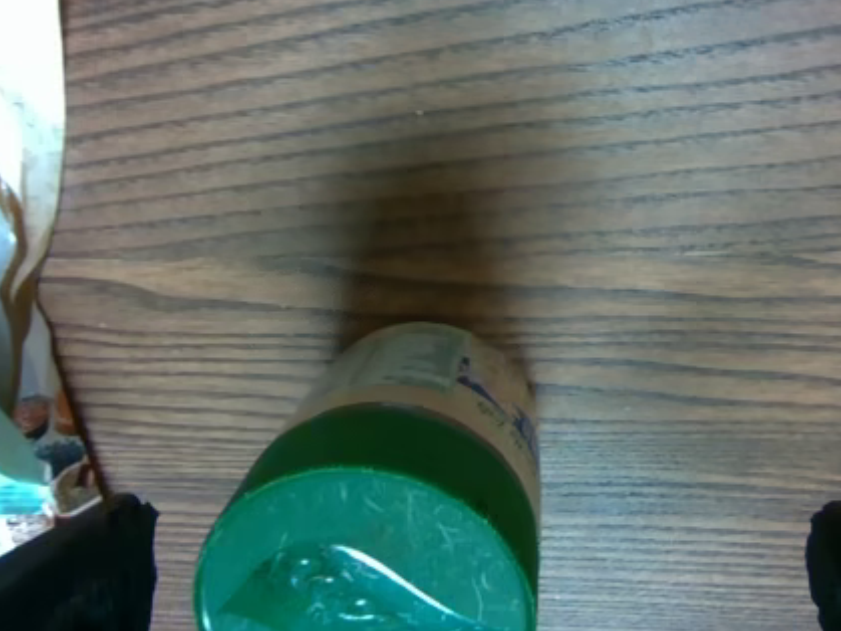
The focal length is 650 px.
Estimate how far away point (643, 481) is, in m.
0.204
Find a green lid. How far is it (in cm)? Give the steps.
Position in the image: (358, 569)
Endpoints: (213, 532), (498, 532)
Span in the image = 498 - 213 = 285 px
Physical span ≈ 5.1 cm
Distance = focal length · physical span / span in the image = 650 · 5.1 / 285 = 11.6 cm
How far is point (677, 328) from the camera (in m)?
0.190
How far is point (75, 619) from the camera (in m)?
0.078
